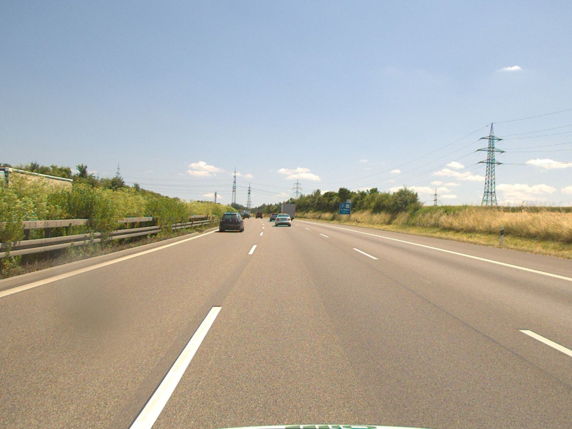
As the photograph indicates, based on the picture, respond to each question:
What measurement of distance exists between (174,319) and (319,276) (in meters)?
6.25

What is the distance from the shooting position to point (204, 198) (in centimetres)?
5905

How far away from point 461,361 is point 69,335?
15.0 feet

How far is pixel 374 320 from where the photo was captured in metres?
8.18

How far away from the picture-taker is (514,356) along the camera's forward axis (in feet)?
20.4

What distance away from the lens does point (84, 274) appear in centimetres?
1382

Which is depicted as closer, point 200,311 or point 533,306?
point 200,311

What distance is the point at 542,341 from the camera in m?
6.93

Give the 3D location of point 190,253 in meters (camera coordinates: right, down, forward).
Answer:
(-3.42, 1.34, 20.81)

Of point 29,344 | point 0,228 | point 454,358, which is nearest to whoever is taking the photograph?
point 454,358

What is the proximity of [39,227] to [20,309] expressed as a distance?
248 inches

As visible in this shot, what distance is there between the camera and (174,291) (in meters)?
11.0

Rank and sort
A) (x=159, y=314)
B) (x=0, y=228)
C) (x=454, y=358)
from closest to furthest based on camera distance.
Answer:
(x=454, y=358)
(x=159, y=314)
(x=0, y=228)

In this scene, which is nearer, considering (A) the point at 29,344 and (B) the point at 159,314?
(A) the point at 29,344

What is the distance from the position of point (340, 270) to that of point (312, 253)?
20.8 ft

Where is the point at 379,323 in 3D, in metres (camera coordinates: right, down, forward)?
(1.30, 1.43, 7.95)

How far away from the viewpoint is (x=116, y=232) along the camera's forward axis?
20855 mm

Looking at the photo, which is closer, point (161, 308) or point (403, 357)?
point (403, 357)

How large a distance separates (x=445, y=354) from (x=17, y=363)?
4.43 metres

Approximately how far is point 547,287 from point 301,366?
27.5 ft

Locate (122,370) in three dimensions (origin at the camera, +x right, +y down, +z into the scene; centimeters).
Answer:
(-156, 141, 555)

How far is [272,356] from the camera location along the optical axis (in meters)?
6.09

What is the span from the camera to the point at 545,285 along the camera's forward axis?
12540 millimetres
